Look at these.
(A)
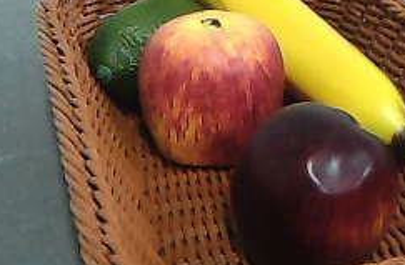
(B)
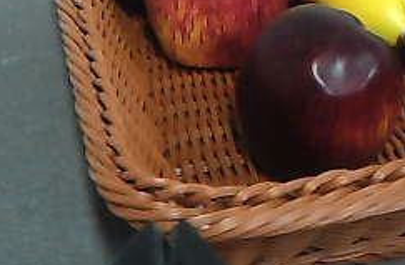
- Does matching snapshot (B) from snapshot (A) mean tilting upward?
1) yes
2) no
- 2) no
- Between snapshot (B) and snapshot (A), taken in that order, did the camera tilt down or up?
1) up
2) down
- 1) up
